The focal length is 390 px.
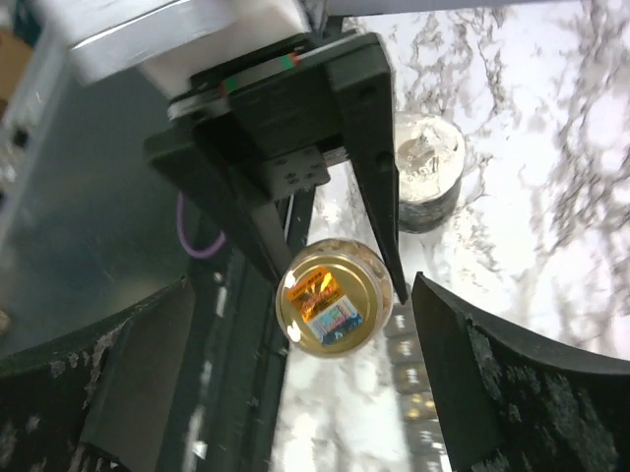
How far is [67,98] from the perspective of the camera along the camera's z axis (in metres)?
0.698

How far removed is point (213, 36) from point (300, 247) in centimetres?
38.0

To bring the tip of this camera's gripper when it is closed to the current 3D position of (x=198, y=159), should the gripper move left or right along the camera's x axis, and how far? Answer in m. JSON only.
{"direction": "left", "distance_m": 0.040}

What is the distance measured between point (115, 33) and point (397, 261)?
0.145m

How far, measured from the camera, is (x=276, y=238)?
203mm

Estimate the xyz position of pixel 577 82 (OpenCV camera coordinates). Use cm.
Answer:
(33.1, -19.9, 48.6)

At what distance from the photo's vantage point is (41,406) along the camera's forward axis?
2.66 inches

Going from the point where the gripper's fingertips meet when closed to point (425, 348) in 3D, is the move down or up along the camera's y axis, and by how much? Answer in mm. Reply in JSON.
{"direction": "down", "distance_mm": 18}

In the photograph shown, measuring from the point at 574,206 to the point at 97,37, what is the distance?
1.614 feet

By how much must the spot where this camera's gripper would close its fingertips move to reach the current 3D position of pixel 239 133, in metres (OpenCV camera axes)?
(-0.027, -0.065, 0.017)

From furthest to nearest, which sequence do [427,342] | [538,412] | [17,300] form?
[17,300] → [427,342] → [538,412]

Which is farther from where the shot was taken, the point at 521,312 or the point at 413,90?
the point at 413,90

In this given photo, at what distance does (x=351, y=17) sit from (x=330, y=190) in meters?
0.305

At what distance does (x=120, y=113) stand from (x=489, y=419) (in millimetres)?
725

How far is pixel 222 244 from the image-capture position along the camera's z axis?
0.523 metres

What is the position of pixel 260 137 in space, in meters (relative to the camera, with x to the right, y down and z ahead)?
(-0.025, -0.044, 0.167)

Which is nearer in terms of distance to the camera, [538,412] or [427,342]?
[538,412]

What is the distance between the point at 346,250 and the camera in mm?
159

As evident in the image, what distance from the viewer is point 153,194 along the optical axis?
22.86 inches

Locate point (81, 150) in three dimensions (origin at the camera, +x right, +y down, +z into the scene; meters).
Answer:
(-0.400, -0.147, 0.647)

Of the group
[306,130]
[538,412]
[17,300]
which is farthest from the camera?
[17,300]

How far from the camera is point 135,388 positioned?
0.332 feet

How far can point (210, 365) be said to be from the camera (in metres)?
0.477

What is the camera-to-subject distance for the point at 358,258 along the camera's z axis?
0.149m

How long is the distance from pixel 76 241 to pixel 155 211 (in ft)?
0.456

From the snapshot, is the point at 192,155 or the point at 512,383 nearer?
the point at 512,383

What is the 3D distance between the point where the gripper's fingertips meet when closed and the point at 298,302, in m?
0.007
